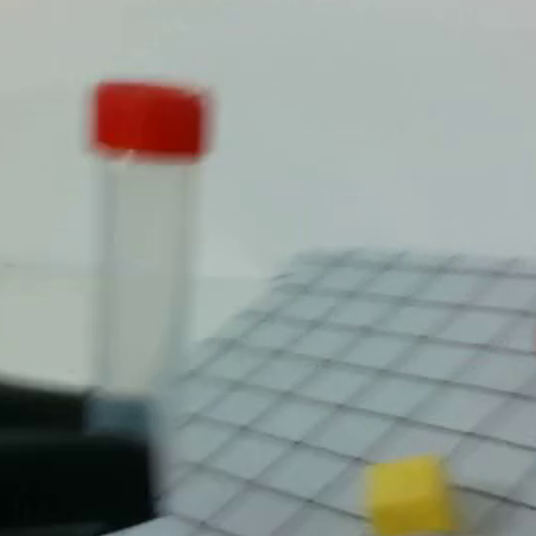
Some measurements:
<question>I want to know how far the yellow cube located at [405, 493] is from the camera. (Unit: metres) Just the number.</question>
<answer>0.503</answer>
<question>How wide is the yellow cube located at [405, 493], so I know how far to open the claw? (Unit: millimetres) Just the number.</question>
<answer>33</answer>
